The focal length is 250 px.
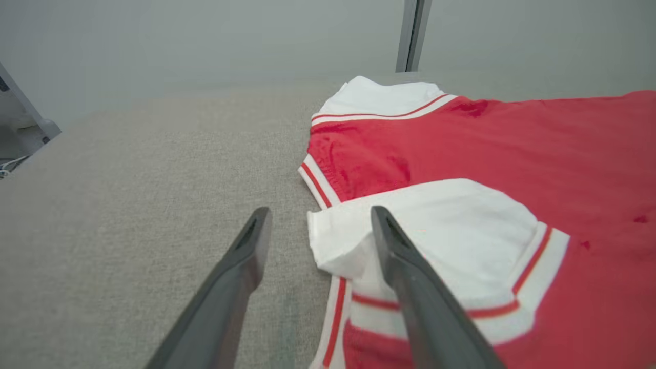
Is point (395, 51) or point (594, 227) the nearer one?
point (594, 227)

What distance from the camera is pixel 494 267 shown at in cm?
14.0

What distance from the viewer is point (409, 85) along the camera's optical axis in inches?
11.94

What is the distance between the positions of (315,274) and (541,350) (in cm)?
11.3

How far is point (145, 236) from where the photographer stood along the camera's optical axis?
6.65 inches

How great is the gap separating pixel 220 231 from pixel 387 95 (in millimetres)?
234

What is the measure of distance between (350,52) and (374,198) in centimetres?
57.1

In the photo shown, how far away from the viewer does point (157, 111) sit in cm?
32.0

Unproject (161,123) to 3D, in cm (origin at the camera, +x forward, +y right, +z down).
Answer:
(29.2, -19.9, -8.7)

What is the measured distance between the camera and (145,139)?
263mm

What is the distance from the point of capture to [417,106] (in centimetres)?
26.1

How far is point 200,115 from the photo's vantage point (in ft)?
0.98

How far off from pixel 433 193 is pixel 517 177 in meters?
0.08

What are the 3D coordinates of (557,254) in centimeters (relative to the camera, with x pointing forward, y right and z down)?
(13.7, 12.9, 3.3)

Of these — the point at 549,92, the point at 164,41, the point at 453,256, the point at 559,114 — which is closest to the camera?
the point at 453,256

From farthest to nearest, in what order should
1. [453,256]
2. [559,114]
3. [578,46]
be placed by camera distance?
[578,46] > [559,114] > [453,256]

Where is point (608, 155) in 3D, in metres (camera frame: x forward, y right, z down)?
(0.205, 0.242, -0.036)

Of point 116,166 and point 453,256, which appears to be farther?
point 116,166

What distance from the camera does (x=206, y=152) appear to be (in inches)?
9.20

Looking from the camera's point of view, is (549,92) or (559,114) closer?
(559,114)

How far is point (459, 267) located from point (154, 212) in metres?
0.21

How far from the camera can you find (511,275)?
0.437ft

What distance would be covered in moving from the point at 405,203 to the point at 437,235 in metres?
0.03
